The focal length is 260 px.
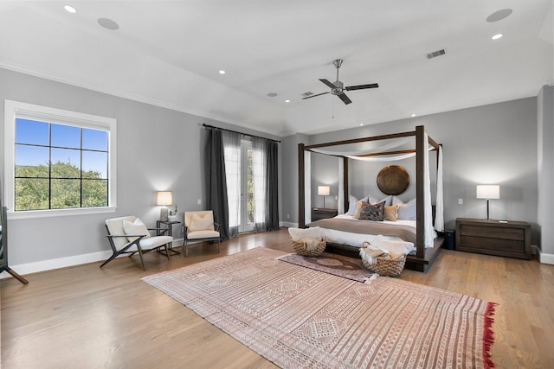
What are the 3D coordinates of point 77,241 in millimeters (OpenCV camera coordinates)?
(-3270, 936, 4188)

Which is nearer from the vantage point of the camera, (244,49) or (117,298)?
(117,298)

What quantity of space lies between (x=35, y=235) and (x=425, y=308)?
530 cm

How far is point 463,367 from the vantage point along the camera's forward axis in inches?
71.7

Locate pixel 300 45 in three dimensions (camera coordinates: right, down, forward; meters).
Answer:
(0.36, -2.11, 3.88)

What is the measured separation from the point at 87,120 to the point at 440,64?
20.2 feet

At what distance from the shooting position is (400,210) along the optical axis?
18.4 feet

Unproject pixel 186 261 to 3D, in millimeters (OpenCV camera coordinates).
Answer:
(-1583, 1348, 4473)

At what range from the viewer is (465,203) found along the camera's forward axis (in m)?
5.41

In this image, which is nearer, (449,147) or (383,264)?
(383,264)

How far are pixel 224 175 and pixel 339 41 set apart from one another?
3.77 meters

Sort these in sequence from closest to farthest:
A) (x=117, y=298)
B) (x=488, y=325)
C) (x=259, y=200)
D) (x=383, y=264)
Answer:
1. (x=488, y=325)
2. (x=117, y=298)
3. (x=383, y=264)
4. (x=259, y=200)

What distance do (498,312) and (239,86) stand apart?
5.44 meters

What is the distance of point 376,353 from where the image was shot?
6.52 ft

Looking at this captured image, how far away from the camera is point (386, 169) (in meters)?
6.42

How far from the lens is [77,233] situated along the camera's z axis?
4191 millimetres

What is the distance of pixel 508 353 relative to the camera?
1984mm

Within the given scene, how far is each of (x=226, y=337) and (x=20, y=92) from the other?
14.7 ft

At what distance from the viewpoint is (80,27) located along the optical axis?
348 cm

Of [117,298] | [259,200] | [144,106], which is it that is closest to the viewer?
[117,298]

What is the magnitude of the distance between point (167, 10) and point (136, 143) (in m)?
2.59

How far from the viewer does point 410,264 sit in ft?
12.8

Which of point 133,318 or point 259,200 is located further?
point 259,200
